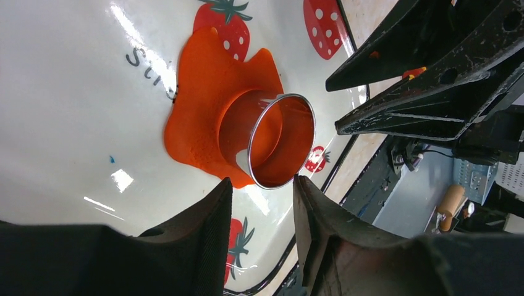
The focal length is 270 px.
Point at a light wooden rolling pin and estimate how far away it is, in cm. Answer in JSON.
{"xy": [452, 200], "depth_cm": 76.6}
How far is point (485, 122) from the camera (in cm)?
37.6
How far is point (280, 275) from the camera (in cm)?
31.3
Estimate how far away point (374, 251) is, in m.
0.043
